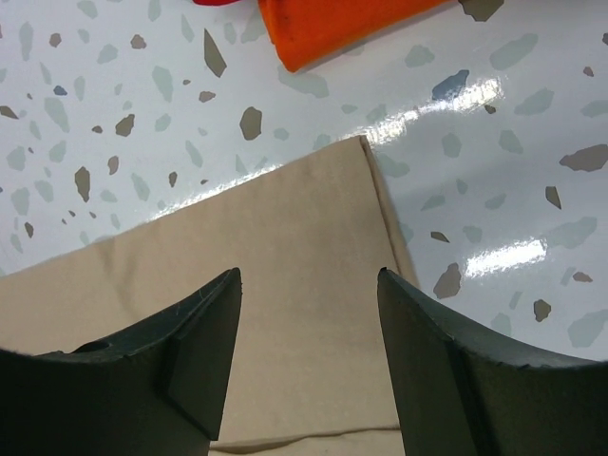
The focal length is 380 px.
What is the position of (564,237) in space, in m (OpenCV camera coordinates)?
(0.127, 0.002, 0.186)

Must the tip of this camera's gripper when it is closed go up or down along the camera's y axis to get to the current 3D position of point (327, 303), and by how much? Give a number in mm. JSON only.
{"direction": "down", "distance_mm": 25}

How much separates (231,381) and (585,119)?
0.868 ft

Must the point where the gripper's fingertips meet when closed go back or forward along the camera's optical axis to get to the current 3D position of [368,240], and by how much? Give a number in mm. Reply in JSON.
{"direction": "forward", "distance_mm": 66}

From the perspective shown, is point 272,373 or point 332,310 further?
point 272,373

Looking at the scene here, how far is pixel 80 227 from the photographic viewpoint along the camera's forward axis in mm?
276

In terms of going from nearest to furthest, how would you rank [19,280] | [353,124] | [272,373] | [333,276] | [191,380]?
[191,380] < [353,124] < [333,276] < [272,373] < [19,280]

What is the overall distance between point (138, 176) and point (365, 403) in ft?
0.699

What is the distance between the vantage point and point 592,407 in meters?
0.041

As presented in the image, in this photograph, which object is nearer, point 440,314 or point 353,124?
point 440,314

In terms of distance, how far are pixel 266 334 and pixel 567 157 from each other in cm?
20.0

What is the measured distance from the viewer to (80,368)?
47 mm

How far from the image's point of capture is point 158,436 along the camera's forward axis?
7.1cm

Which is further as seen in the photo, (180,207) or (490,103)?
(180,207)

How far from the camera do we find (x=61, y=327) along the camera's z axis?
0.309 metres

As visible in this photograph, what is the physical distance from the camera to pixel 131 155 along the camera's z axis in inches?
9.76

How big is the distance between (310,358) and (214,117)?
0.164 metres

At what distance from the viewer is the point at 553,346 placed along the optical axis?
20.0 centimetres

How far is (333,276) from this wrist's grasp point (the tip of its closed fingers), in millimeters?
80

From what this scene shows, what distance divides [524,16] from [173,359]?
0.200 meters

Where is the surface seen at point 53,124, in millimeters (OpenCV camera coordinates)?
(-182, -77, 260)

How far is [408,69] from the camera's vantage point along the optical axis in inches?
7.40

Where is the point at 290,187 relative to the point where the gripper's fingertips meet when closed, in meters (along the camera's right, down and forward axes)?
(-0.011, -0.045, 0.072)

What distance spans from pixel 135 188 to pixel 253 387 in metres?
0.161

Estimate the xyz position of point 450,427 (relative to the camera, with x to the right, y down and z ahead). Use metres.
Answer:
(0.027, 0.038, 0.073)

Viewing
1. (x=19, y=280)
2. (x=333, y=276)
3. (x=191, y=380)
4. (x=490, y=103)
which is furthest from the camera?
(x=19, y=280)

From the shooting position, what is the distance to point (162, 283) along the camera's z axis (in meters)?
0.267
